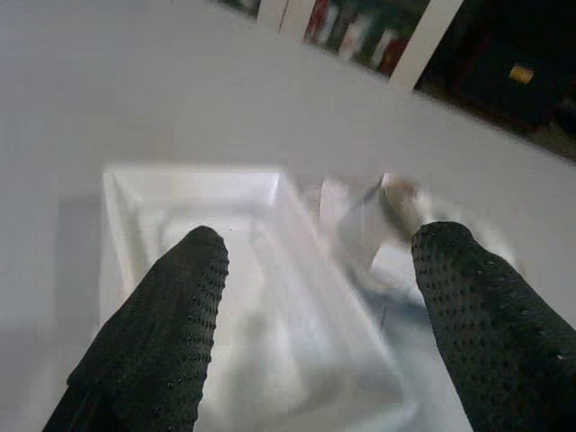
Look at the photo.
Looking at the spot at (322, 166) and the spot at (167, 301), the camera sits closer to the spot at (167, 301).
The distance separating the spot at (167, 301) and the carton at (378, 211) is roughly 0.172 metres.
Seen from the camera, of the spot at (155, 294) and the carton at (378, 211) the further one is the carton at (378, 211).
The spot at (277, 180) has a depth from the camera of 0.257 metres.
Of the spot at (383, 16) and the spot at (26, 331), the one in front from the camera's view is the spot at (26, 331).
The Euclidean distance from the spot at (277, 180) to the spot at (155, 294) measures 0.192 metres.
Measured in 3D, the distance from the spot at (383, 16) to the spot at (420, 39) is 0.130 metres.
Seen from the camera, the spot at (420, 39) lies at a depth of 0.837 metres.
